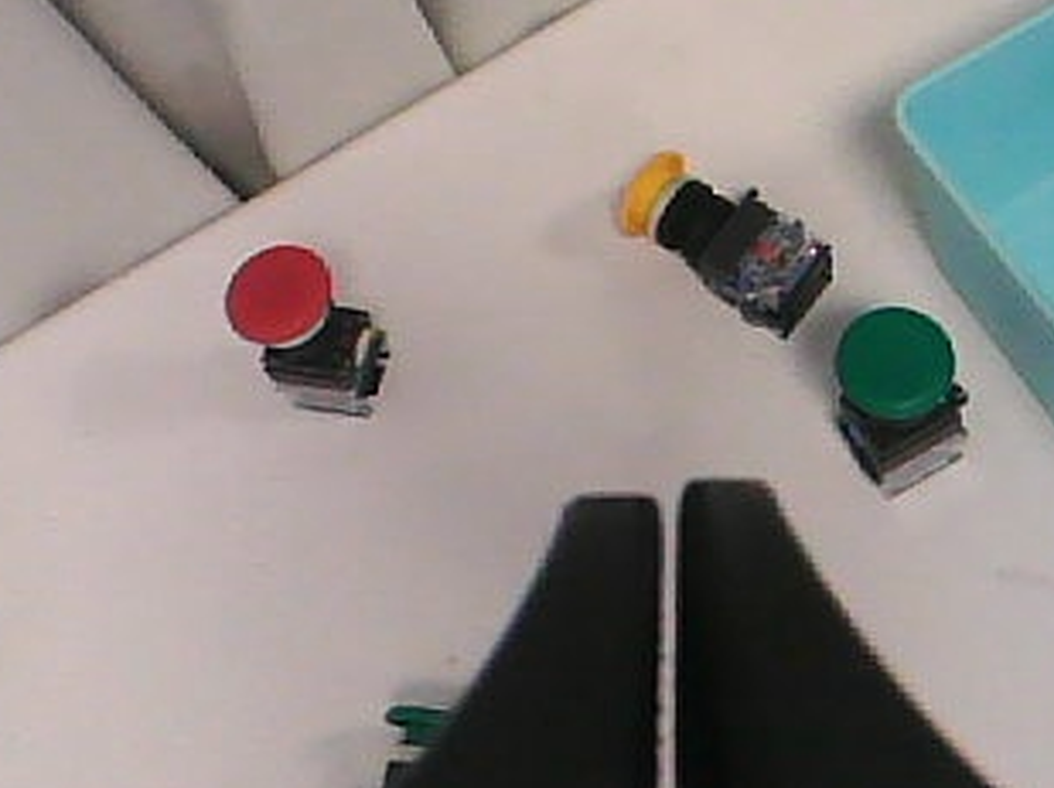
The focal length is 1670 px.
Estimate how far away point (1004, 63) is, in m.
0.559
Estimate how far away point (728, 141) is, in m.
0.672
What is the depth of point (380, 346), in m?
0.629
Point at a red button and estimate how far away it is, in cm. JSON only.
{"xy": [284, 284], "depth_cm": 58.1}
